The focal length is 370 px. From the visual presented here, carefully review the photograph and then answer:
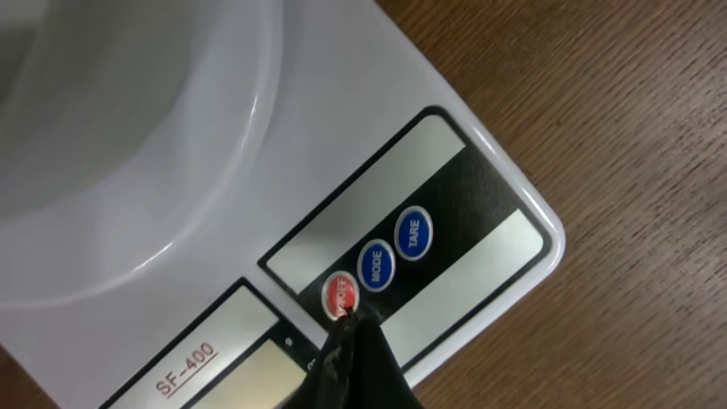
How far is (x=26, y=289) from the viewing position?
97 millimetres

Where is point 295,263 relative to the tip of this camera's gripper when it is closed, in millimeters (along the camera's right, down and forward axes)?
(-19, -17, 13)

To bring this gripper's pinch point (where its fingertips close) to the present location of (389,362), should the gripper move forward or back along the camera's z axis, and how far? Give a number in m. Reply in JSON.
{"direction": "back", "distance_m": 0.027}

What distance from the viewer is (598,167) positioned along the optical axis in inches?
4.73

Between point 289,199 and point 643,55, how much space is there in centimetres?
12.1

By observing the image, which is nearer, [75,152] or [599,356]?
[75,152]

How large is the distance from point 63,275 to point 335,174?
7.6cm

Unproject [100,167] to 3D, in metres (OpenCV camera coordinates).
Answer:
(-0.064, -0.009, 0.089)

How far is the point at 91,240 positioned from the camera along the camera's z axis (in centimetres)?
9.4

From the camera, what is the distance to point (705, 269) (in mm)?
120

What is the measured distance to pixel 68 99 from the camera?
0.09m

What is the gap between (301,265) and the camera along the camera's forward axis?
108 mm

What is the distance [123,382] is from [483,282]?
115 millimetres

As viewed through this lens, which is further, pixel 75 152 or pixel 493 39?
pixel 493 39

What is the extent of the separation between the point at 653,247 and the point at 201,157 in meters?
0.14

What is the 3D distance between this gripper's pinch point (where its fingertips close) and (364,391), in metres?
0.04

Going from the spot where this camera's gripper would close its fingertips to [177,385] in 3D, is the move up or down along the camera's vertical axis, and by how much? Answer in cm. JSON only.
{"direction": "down", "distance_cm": 2.2}

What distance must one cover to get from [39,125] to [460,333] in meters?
0.12

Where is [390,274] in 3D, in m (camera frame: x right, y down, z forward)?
(0.008, 0.020, 0.109)

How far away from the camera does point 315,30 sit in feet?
0.33

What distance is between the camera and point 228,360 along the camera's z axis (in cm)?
11.2

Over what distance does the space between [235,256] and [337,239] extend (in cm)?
3.0

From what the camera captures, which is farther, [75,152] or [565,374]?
[565,374]

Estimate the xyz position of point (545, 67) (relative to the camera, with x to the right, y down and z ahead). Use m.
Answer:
(0.059, -0.045, 0.119)

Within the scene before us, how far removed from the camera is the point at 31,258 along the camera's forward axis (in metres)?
0.10
